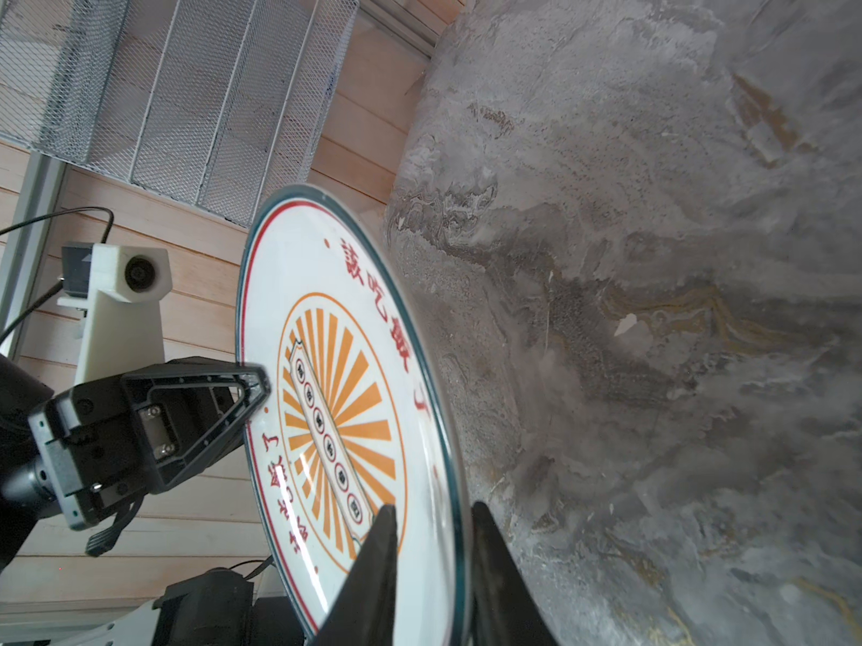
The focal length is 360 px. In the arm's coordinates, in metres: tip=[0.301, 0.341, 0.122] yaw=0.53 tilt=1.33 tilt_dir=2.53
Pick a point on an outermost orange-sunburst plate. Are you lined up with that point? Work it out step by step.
Outermost orange-sunburst plate: at (349, 438)
Going straight down, the gripper lands at: (661, 541)
Error right in the image ≈ -0.052 m
Error up in the image ≈ 0.034 m
Image right, in the arm's axes = (cos(yaw), sin(yaw)) = (cos(0.53), sin(0.53)) = (0.863, 0.506)
Image up, in the arm's axes = (-sin(yaw), cos(yaw)) = (-0.506, 0.863)
Move = error right * image right + error up * image up = -0.052 * (0.863, 0.506) + 0.034 * (-0.506, 0.863) = (-0.062, 0.003) m
Target = tip + move = (0.301, 0.341) + (-0.062, 0.003) = (0.239, 0.344) m
Length of the move = sqrt((-0.062)^2 + 0.003^2) = 0.062 m
Lined up (within 0.02 m)? 0.062 >= 0.02, so no
